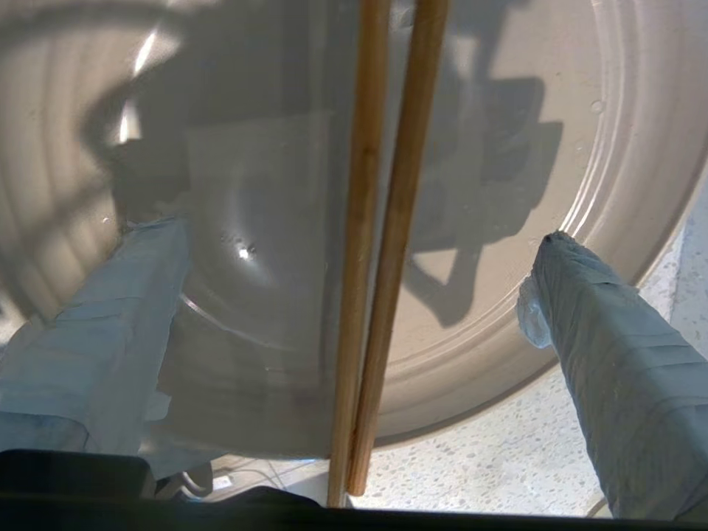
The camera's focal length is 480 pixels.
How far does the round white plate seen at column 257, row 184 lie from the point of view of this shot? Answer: Around 140 millimeters.
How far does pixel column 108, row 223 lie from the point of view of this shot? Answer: Around 133 millimeters.
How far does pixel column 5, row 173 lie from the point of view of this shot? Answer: Around 108 millimeters.
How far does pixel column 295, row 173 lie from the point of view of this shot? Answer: Around 141 millimeters.
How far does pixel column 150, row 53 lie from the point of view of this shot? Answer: Around 118 millimeters.
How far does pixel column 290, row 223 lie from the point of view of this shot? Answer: Around 148 millimeters.
